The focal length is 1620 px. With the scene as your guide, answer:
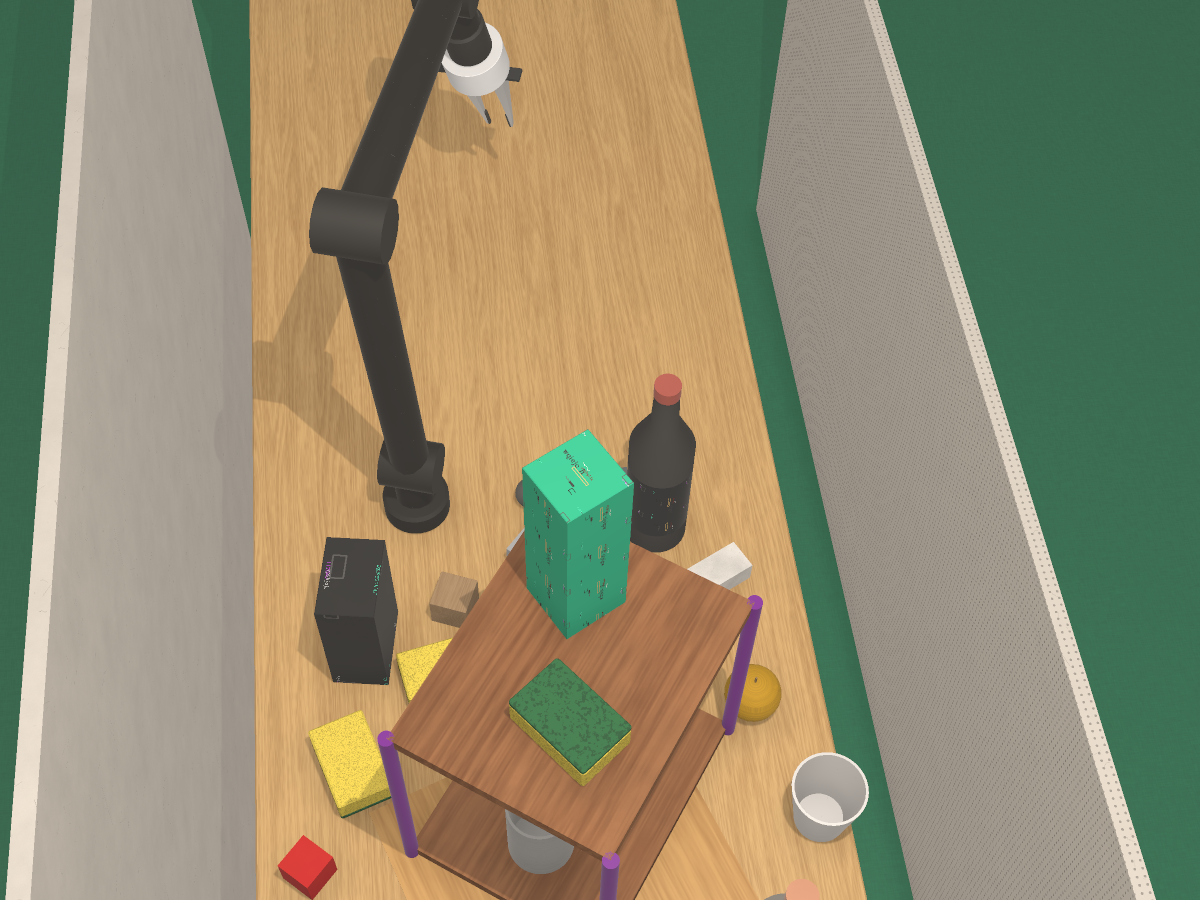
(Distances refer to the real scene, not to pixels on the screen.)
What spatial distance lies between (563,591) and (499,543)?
1.633 feet

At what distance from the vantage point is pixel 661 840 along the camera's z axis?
5.769 ft

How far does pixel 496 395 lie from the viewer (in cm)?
209.2

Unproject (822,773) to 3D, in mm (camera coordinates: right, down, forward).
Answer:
(243, 354, 1771)

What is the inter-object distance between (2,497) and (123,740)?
135.8 cm

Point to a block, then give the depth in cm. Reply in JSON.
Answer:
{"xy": [724, 567], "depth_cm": 192.7}

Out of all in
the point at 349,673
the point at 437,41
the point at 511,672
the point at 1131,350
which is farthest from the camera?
the point at 1131,350

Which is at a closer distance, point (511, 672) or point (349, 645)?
point (511, 672)

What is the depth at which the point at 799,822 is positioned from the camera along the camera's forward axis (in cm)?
175.3

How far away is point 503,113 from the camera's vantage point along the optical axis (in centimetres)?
236.3

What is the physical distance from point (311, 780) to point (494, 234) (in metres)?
0.814

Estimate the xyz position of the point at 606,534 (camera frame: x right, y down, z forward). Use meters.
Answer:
(0.006, 0.075, 1.437)

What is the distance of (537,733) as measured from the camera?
147.6cm

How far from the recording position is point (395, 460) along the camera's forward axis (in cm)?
186.2

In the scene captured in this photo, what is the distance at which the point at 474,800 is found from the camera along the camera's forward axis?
177.9cm

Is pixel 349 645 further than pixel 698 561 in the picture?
No

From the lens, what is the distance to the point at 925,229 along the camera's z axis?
7.082 feet

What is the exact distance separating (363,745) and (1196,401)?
6.384 feet
